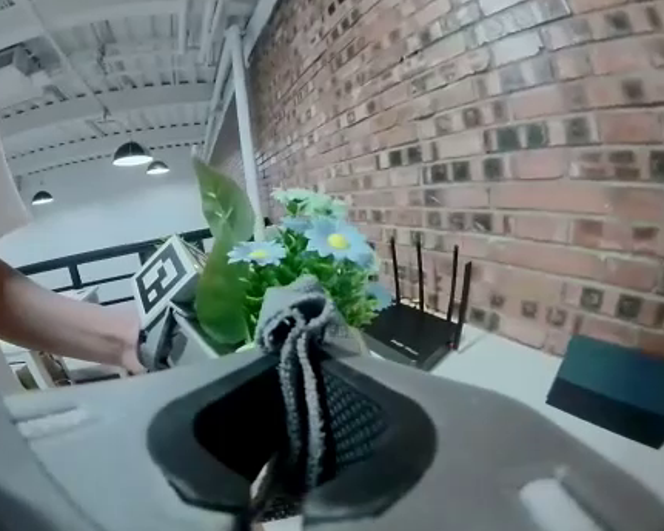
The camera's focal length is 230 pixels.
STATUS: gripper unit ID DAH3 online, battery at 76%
Is the bunched grey cloth @ (302, 365) more in the foreground than the spot at pixel (493, 263)?
=> yes
The spot at pixel (364, 96) is how far from the spot at pixel (493, 263)? Measure in centimeters. Number only.
=> 63.9
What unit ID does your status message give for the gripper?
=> The unit ID is DAH3.
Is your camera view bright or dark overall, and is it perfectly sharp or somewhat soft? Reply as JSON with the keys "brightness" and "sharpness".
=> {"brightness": "bright", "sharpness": "somewhat soft"}
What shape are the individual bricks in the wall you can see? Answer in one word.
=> Rectangular
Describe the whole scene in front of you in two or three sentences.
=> A grey cloth is bunched up in my gripper, with blue flowers and green leaves just behind it. A black device with upright antennas and a dark box sit on a white surface beside a brick wall. On the left, a person's arm reaches in near a black-and-white marker, and lamps hang from a white ceiling in the background.
Please give distance of the spot at pixel (316, 154) from the bunched grey cloth @ (302, 365). Measure in centimeters. Number only.
=> 105.5
